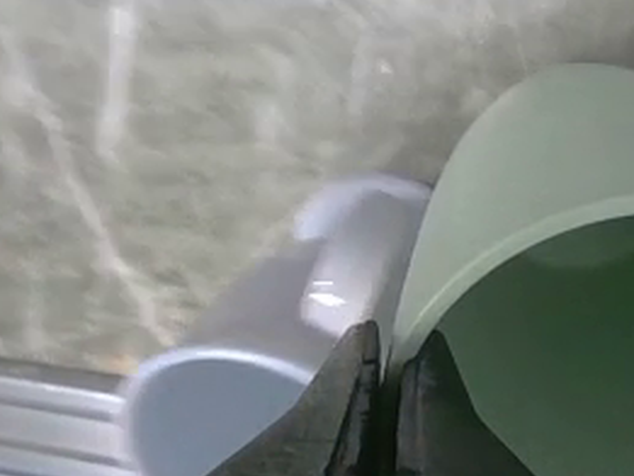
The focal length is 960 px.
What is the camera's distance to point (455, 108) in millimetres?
266

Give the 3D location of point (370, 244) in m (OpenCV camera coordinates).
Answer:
(0.014, 0.002, 0.247)

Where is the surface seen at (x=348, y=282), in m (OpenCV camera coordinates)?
(0.008, 0.011, 0.229)

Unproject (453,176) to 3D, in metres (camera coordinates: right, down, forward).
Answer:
(0.024, -0.011, 0.167)

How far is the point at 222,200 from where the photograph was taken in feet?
1.053

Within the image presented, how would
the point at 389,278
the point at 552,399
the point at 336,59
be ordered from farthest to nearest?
the point at 336,59 > the point at 389,278 > the point at 552,399

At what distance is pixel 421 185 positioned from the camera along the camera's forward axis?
28.5 cm

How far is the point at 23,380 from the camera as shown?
16.78 inches

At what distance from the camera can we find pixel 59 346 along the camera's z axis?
40.3cm

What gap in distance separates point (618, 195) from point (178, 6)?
198 millimetres

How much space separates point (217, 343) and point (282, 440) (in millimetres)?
121

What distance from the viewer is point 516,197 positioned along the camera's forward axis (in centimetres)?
12.6

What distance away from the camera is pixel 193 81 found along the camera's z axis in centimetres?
29.8

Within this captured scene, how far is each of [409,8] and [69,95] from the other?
0.125 meters

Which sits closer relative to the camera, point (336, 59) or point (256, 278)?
point (256, 278)

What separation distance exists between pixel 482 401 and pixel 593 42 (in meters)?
0.109

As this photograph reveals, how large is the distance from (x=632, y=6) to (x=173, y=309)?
204 mm

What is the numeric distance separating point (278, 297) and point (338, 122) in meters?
0.074

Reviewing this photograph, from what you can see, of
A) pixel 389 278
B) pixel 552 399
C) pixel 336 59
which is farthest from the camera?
pixel 336 59

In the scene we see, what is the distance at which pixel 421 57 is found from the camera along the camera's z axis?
0.261 m

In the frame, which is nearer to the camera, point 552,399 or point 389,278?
point 552,399

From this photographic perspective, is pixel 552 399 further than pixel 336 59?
No

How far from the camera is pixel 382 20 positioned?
0.260m
